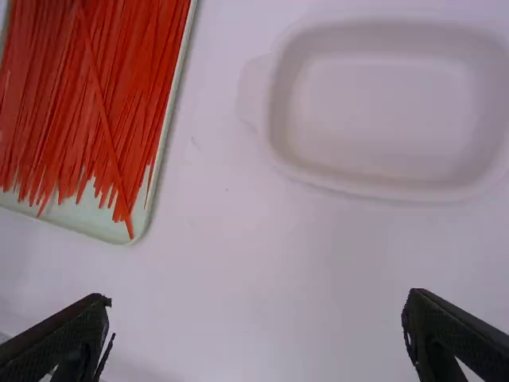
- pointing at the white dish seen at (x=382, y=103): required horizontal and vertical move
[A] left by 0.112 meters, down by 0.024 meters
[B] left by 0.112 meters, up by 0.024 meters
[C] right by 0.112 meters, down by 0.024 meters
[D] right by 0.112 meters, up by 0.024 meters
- [D]
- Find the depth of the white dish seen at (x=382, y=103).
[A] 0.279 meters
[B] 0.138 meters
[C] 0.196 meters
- [A]
